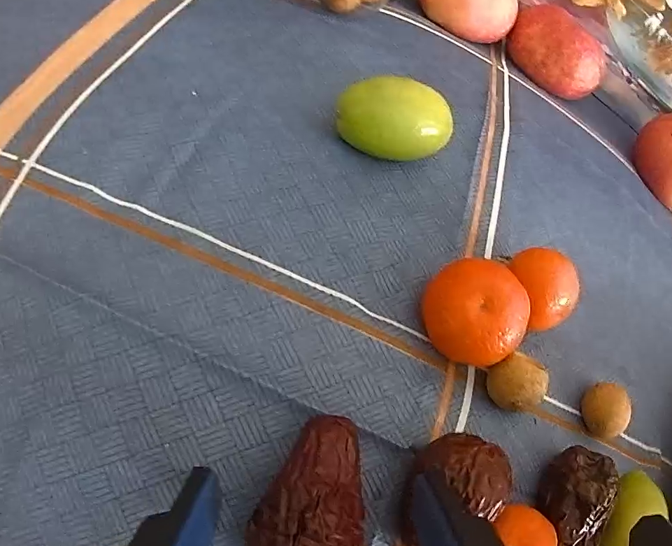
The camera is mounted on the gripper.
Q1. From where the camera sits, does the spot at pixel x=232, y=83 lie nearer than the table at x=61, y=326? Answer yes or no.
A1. No

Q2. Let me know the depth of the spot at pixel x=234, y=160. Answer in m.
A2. 0.171m

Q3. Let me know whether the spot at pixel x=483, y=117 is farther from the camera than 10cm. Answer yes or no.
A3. Yes

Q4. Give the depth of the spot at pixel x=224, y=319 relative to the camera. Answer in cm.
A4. 14.2cm

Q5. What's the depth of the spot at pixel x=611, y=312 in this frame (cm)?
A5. 20.5cm

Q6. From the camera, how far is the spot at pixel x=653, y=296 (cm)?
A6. 22.4cm

